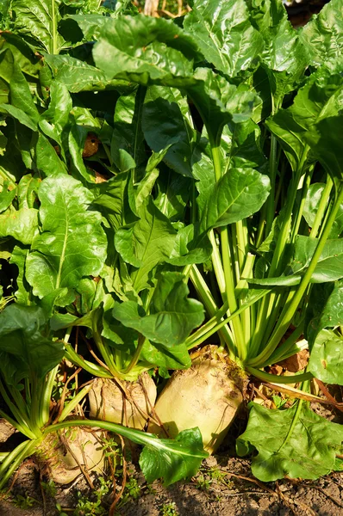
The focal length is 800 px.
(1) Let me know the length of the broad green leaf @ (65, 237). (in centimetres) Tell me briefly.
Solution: It measures roughly 17.8 cm.
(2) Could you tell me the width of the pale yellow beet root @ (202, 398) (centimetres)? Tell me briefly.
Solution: 11.4 cm, roughly.
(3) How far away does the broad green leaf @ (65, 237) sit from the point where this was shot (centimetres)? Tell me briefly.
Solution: I'd estimate 113.4 cm.
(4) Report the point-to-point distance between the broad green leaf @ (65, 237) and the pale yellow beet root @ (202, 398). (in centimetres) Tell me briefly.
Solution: About 31.4 cm, straight-line.
